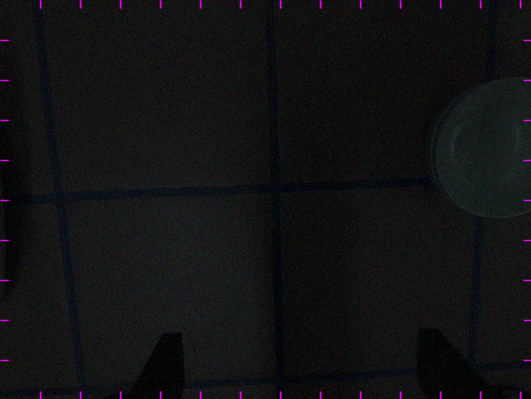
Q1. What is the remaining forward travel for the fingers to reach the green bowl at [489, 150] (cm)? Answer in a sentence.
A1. Depth-wise, along the approach, the green bowl at [489, 150] lies in front of the fingers by 27.8 centimetres.

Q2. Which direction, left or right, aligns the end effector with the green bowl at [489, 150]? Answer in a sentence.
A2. Relative to the gripper, the green bowl at [489, 150] is on the right.

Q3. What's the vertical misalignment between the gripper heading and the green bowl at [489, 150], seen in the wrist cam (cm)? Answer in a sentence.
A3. Looking through the wrist camera, the vertical separation between the gripper's forward line and the green bowl at [489, 150] is 8.3 centimetres up.

